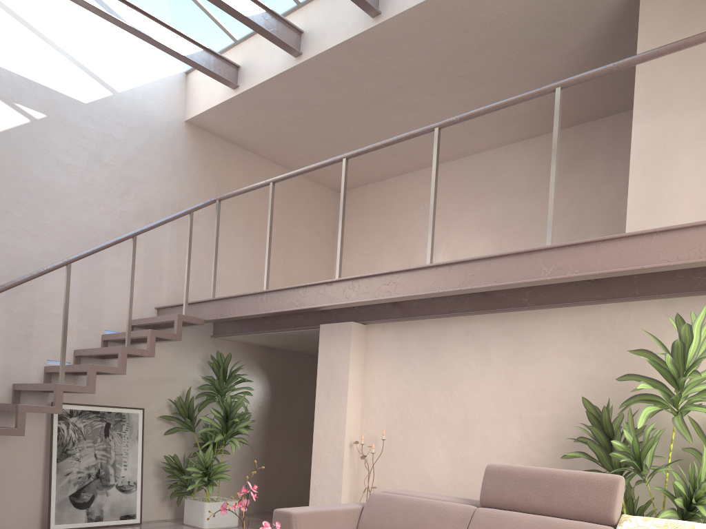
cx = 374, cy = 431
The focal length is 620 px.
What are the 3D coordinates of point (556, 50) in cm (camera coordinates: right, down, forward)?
(148, -308, 506)

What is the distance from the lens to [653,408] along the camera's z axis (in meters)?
3.26

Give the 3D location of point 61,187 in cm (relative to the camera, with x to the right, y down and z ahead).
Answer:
(-287, -224, 575)

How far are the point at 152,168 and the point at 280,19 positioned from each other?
2.02m

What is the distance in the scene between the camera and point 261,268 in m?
7.52

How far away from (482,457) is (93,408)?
147 inches

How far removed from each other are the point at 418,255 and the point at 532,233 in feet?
4.89

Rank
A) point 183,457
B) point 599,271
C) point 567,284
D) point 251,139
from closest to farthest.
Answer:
point 599,271
point 567,284
point 183,457
point 251,139

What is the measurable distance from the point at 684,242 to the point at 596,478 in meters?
1.28

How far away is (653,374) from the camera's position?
12.9 ft

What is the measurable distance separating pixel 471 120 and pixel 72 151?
3.84m

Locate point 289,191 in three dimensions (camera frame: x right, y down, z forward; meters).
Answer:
(-1.06, -2.98, 7.78)

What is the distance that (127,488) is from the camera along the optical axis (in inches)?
244

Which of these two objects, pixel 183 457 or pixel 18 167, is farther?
pixel 183 457

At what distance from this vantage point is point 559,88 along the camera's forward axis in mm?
3652

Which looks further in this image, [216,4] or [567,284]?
[216,4]

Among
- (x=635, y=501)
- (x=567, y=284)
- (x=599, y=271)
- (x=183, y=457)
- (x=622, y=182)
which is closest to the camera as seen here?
(x=599, y=271)

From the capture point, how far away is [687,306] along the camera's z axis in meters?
3.81

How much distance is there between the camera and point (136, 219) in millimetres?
6301

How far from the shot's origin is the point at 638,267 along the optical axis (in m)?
3.29

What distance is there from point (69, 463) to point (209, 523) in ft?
4.63

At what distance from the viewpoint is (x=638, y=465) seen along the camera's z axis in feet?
10.8

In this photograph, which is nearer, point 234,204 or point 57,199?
point 57,199
